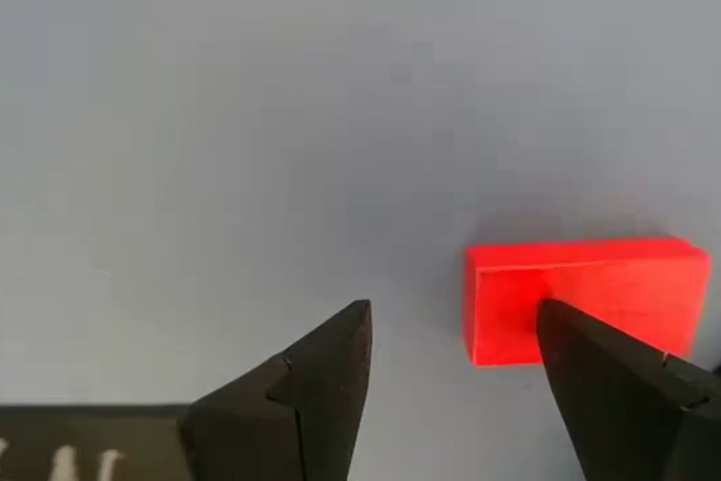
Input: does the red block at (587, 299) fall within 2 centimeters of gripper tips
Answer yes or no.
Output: no
